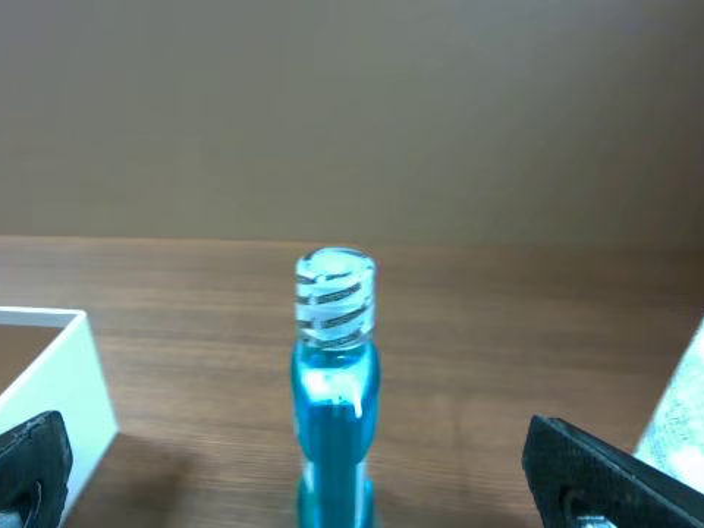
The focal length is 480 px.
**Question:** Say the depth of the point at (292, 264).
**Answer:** 57.2 cm

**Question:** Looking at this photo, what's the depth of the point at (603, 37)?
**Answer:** 51.1 cm

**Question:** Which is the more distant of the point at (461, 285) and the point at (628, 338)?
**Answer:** The point at (461, 285)

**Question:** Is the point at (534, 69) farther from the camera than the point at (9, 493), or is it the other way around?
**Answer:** The point at (534, 69)

